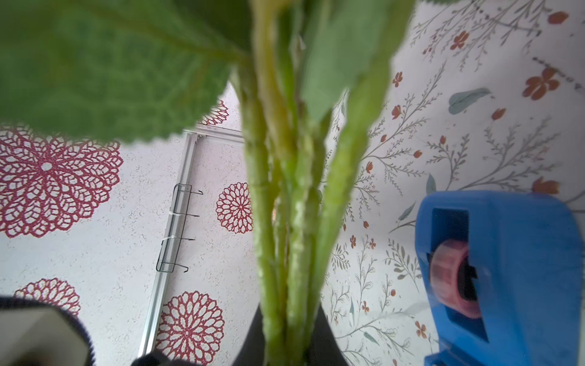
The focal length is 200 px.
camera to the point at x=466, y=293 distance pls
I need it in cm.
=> 11.4 cm
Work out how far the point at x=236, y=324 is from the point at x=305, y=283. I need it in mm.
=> 721 mm
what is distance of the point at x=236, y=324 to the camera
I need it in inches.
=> 25.3 in
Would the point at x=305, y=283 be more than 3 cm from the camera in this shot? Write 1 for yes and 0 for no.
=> 1
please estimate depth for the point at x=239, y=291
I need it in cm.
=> 66.6 cm
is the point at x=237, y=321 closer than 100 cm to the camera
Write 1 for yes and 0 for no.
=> 1
